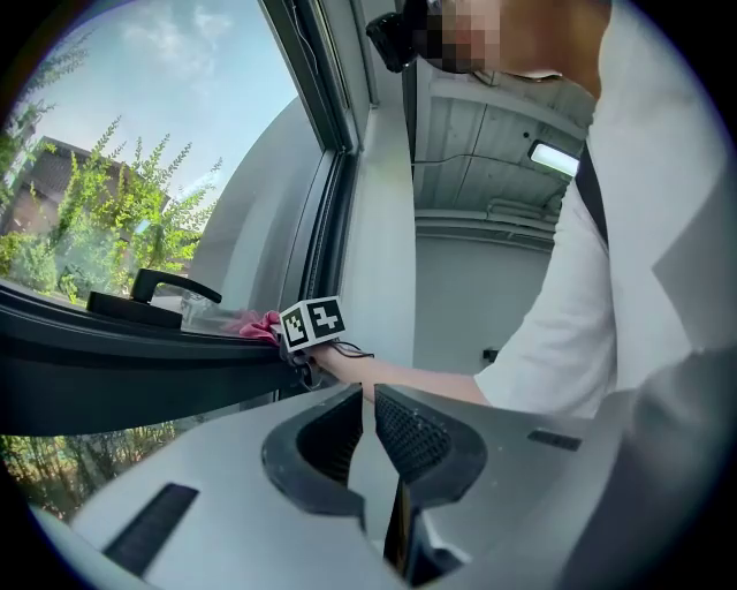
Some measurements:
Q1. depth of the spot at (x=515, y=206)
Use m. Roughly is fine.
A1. Roughly 1.6 m from the viewpoint.

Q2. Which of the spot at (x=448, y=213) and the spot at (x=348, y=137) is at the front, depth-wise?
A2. Going with the spot at (x=348, y=137).

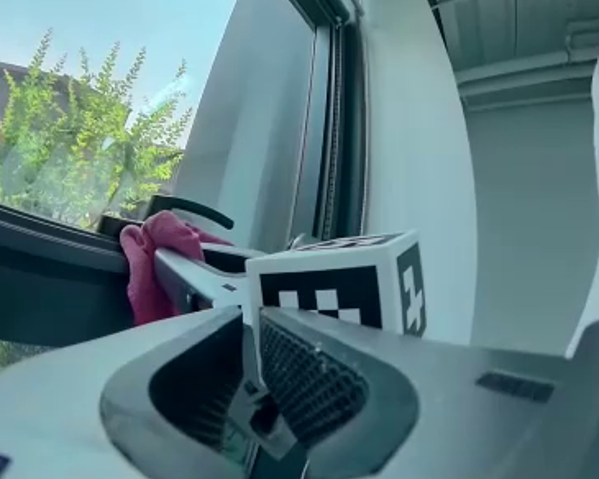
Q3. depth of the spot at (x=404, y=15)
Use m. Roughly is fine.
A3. Roughly 0.5 m from the viewpoint.

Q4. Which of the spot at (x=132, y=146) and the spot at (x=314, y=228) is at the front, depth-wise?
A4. Going with the spot at (x=314, y=228).

